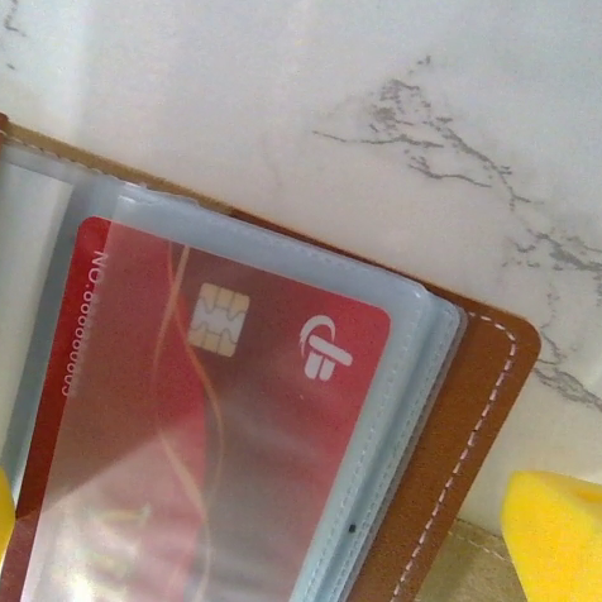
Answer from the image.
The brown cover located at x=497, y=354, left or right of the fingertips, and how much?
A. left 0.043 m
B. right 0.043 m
B
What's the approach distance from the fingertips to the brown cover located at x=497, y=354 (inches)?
0.3 in.
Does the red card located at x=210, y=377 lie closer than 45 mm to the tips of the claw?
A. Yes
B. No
A
